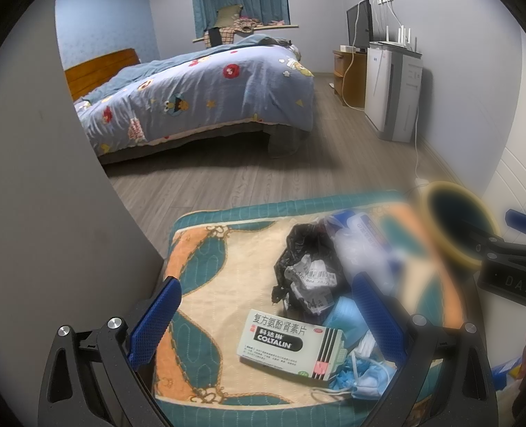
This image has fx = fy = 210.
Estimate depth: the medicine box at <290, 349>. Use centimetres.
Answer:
22.6cm
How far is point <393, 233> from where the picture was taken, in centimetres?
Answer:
35.3cm
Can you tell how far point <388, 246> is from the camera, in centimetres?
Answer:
30.8cm
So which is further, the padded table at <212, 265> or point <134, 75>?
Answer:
Point <134, 75>
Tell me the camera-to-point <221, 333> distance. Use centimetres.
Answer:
27.9cm
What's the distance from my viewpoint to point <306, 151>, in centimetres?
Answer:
106.0cm
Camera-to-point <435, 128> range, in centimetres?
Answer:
82.4cm
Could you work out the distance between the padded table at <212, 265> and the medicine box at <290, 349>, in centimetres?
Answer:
20.3cm
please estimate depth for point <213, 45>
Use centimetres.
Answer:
244.6cm
